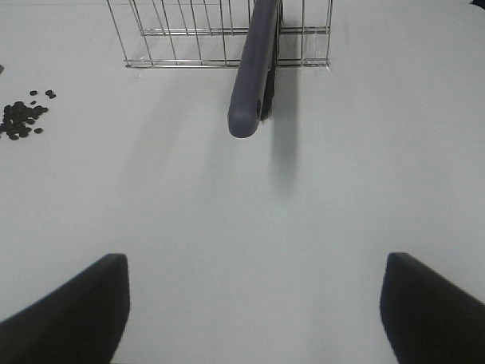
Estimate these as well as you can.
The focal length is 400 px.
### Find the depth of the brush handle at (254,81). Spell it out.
Thirty-seven centimetres.

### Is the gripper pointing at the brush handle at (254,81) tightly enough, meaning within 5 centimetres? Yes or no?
Yes.

